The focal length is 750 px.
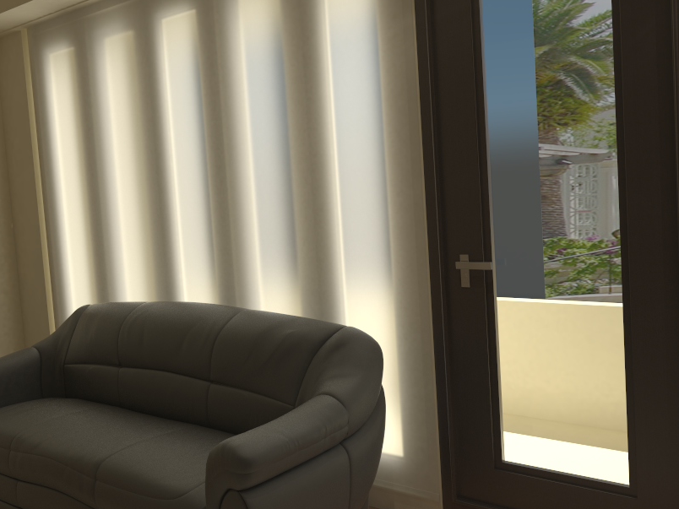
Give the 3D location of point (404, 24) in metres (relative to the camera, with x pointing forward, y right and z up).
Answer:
(2.99, 0.26, 0.92)

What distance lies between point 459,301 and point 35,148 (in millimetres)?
3202

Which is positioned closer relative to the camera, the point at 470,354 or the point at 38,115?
the point at 470,354

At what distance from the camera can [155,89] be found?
3.98m

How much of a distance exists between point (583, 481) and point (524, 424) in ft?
0.95

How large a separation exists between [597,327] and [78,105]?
323 cm

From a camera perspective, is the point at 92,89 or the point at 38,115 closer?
the point at 92,89

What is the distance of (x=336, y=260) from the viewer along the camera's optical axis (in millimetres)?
3344

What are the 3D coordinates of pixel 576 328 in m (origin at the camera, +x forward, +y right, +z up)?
(2.78, 0.87, -0.27)

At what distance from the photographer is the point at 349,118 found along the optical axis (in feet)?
10.5

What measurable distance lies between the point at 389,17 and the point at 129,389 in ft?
7.00

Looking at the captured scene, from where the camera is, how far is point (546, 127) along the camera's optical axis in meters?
2.76

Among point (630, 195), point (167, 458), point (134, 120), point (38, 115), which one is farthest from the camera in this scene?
point (38, 115)

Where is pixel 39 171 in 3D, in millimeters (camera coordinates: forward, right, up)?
(4876, -1984, 547)

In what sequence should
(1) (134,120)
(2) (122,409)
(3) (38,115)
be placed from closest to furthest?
(2) (122,409) → (1) (134,120) → (3) (38,115)

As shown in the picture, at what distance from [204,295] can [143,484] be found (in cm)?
137

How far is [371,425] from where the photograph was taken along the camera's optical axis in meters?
2.93

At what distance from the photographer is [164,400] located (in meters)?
3.49

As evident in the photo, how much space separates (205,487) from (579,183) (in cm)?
168

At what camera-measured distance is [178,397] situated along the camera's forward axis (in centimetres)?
342

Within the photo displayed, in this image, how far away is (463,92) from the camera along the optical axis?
115 inches

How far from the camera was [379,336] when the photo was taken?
3.25 metres
